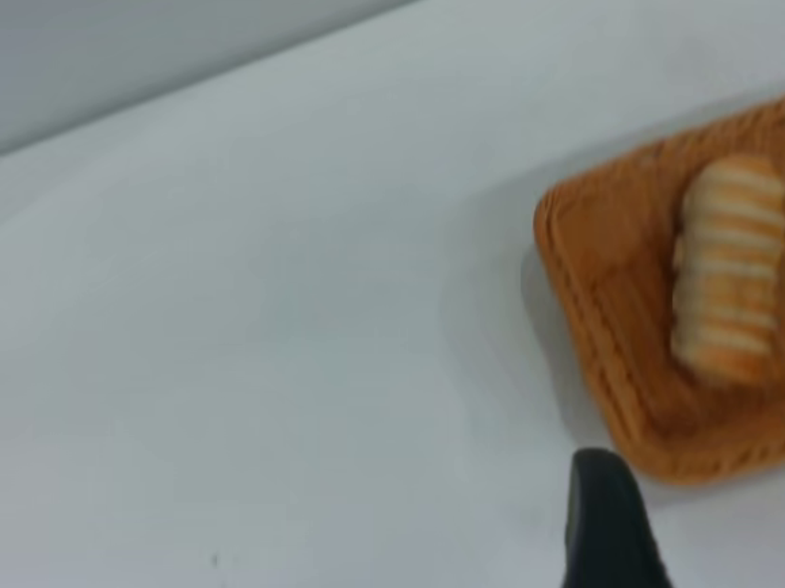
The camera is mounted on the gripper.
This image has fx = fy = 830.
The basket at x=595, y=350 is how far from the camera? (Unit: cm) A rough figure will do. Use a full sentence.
The range from the camera to the basket at x=595, y=350 is 47 cm.
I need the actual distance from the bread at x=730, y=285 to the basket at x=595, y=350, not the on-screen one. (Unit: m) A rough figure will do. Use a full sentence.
In the real scene, the bread at x=730, y=285 and the basket at x=595, y=350 are separated by 0.10 m, point to point.
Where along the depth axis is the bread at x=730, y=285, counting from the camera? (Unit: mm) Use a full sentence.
Seen from the camera, the bread at x=730, y=285 lies at a depth of 507 mm.
